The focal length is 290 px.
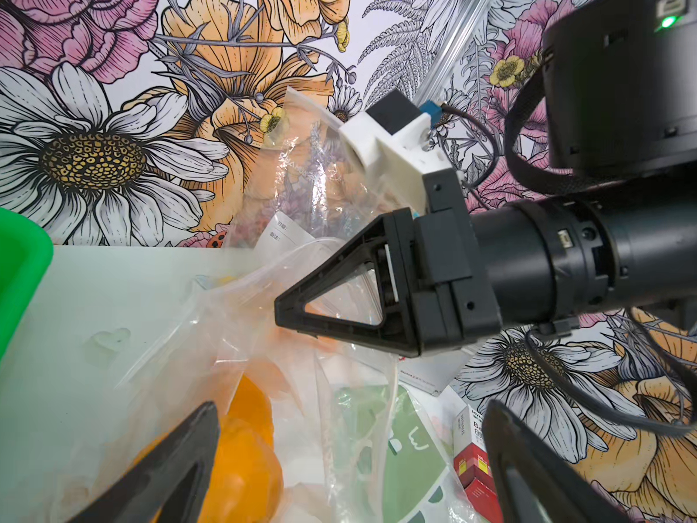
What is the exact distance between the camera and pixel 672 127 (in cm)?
10.7

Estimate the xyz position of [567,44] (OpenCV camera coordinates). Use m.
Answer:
(0.093, -0.086, 0.119)

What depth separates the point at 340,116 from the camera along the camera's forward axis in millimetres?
594

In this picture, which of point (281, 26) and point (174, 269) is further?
point (174, 269)

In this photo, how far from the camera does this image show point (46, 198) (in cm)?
37.9

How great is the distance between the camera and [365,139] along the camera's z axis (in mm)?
175

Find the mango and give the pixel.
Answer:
[253,471]

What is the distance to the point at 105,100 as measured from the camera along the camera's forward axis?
35.4cm

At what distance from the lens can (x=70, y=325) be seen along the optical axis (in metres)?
0.342

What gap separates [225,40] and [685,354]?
2.700 feet

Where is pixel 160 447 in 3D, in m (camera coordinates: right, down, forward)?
(-0.047, 0.044, 0.076)

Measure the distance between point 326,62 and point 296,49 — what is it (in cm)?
6.4

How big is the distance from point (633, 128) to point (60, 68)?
0.490 metres

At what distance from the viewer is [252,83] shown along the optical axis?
449 mm

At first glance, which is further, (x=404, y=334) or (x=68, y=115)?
(x=68, y=115)

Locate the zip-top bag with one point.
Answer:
(217, 326)

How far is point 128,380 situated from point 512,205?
0.398m

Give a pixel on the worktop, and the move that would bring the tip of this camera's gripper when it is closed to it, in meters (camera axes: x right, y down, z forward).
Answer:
(81, 317), offset (-0.316, 0.014, 0.258)

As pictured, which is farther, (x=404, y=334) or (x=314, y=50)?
(x=314, y=50)

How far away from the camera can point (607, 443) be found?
1.720 ft
